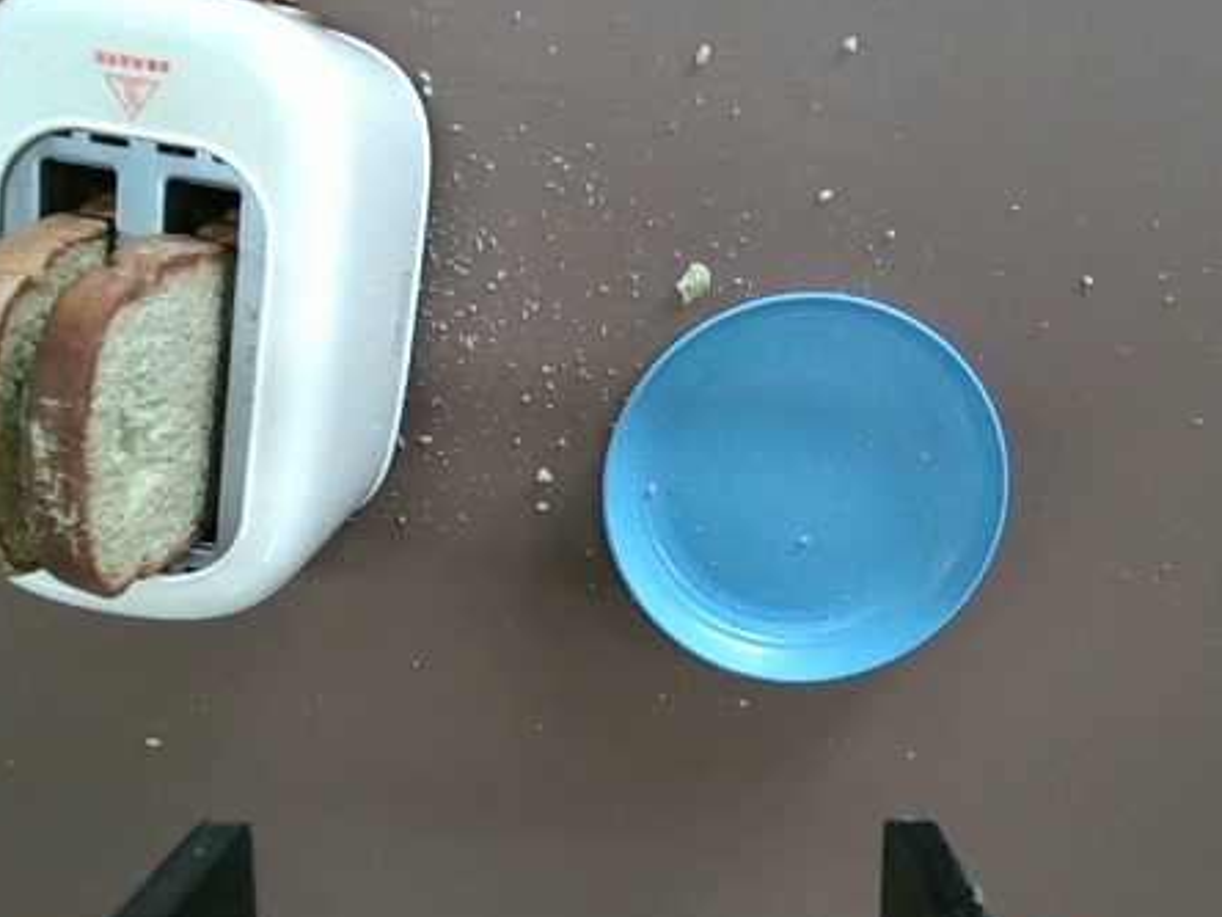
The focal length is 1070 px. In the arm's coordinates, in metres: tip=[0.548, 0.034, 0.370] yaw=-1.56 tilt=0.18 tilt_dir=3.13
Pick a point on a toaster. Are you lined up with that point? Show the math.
Toaster: pixel (260, 210)
Going straight down, the gripper lands at: (620, 368)
Error right in the picture ≈ -0.114 m
Error up in the picture ≈ 0.086 m
Picture right, in the arm's axes = (cos(yaw), sin(yaw)) = (cos(-1.56), sin(-1.56)) = (0.011, -1.000)
Picture up, in the arm's axes = (-sin(yaw), cos(yaw)) = (1.000, 0.011)
Move = error right * picture right + error up * picture up = -0.114 * (0.011, -1.000) + 0.086 * (1.000, 0.011) = (0.085, 0.115) m
Goal = tip + move = (0.548, 0.034) + (0.085, 0.115) = (0.633, 0.149) m
Distance to move = sqrt(0.085^2 + 0.115^2) = 0.143 m
Lined up (within 0.02 m)? 0.143 >= 0.02, so no
